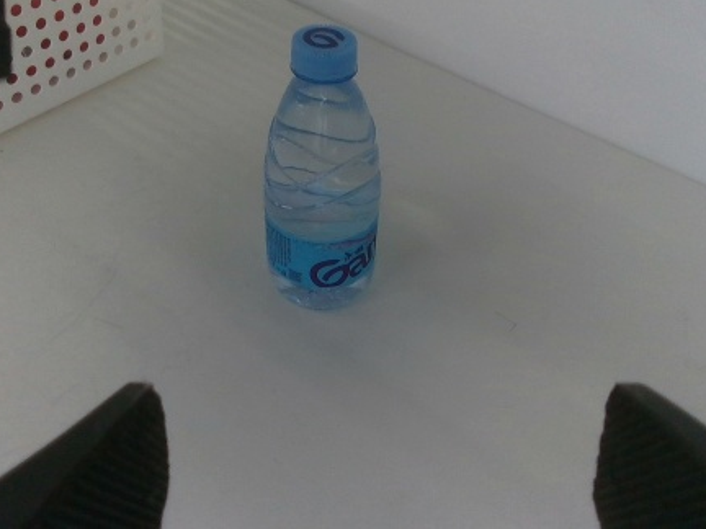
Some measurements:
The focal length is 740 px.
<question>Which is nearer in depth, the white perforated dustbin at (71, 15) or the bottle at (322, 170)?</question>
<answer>the bottle</answer>
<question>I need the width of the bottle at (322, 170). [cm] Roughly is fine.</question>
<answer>6 centimeters</answer>
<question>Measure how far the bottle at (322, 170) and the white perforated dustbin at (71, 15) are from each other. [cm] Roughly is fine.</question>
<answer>28 centimeters</answer>
